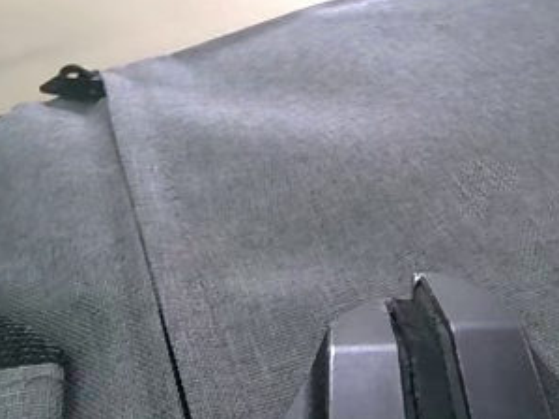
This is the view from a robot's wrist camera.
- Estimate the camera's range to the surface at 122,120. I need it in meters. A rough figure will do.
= 0.19
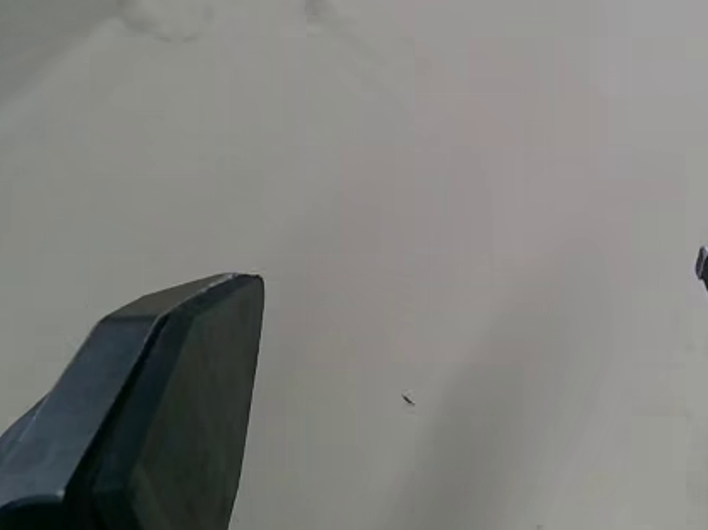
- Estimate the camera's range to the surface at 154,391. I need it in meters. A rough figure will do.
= 0.06
